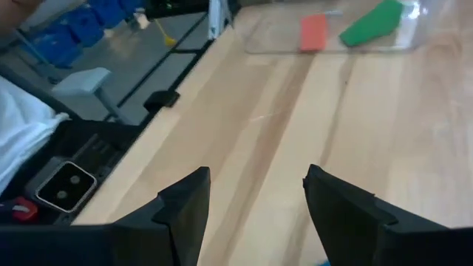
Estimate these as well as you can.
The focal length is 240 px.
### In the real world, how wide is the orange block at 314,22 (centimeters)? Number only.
3.1

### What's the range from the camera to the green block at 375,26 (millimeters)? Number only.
280

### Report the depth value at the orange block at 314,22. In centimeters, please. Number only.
29.7

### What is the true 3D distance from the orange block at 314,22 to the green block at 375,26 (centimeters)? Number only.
6.9

